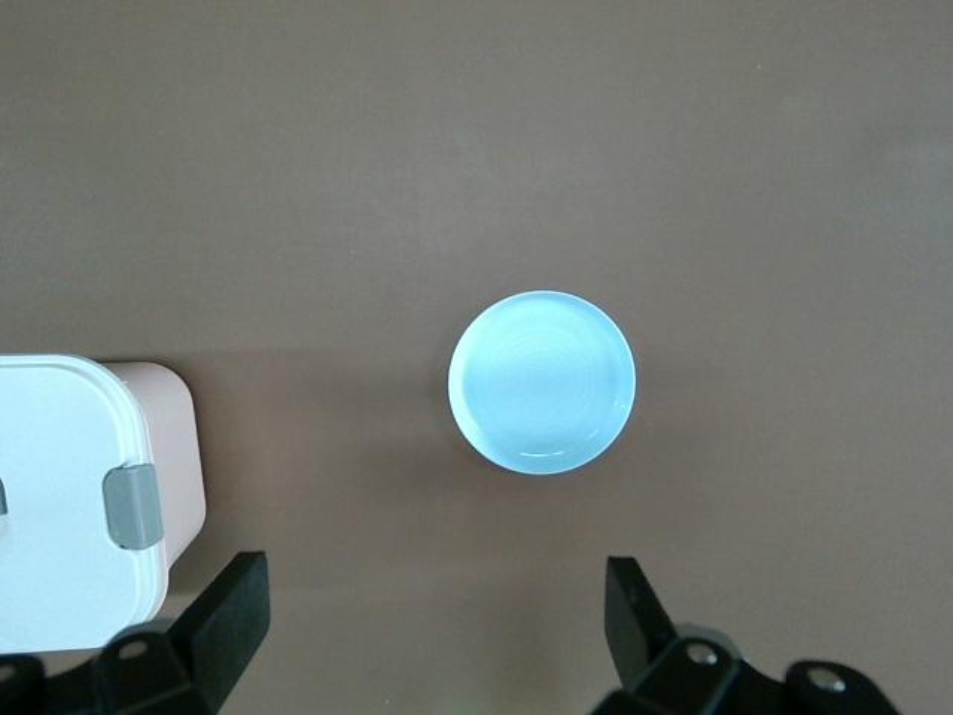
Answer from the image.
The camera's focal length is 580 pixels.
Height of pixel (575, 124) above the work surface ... 0.0 centimeters
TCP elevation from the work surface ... 42.3 centimeters
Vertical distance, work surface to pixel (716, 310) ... 0.0 centimeters
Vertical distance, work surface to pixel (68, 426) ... 16.1 centimeters
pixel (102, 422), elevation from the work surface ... 16.0 centimeters
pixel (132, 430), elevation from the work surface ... 15.4 centimeters
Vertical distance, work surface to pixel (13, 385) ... 16.1 centimeters
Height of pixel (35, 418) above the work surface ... 16.2 centimeters
